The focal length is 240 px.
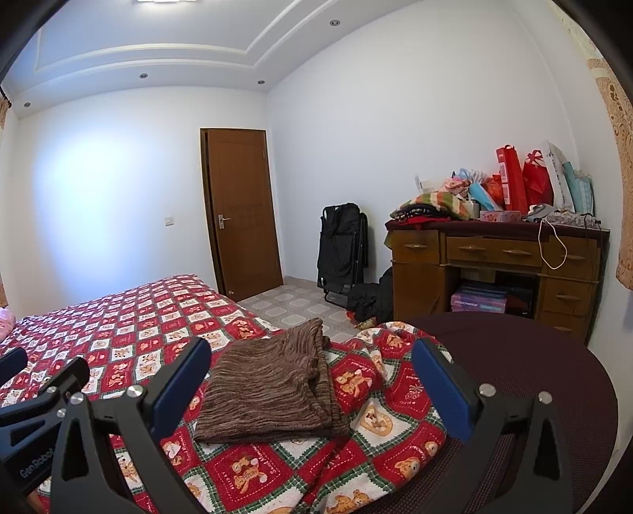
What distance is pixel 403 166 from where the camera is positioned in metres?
1.555

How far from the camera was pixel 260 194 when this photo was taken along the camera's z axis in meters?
2.825

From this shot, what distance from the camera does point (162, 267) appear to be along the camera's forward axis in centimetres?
220.6

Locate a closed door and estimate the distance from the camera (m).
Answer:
(241, 210), 2.684 m

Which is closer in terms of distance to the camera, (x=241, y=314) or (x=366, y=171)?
(x=241, y=314)

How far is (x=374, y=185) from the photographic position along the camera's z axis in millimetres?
1816

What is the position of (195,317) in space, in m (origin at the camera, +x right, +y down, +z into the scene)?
(-0.394, 0.161, 0.759)

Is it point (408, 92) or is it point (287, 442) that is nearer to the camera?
point (287, 442)

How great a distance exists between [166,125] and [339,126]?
73.70 inches

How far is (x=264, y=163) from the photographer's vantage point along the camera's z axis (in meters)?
2.803

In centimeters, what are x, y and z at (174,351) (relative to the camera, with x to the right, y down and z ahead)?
(-35.4, 21.1, 53.7)

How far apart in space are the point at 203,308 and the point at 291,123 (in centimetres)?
241.9

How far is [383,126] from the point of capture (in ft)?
5.163

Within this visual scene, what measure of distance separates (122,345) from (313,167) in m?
2.281

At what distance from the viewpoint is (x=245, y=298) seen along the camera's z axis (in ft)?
9.275

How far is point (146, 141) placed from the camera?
73.66 inches

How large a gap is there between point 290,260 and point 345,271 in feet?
3.709

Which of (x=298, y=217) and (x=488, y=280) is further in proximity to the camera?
(x=298, y=217)

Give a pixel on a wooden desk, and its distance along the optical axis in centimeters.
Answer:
[491,253], 83.8 centimeters
